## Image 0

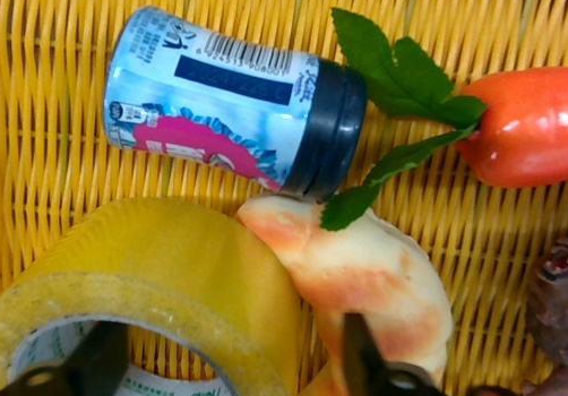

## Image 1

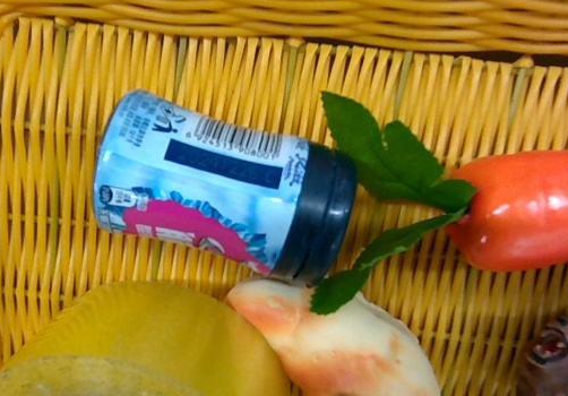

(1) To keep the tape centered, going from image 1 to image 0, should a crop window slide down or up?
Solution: up
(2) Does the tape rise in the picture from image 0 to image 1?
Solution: no
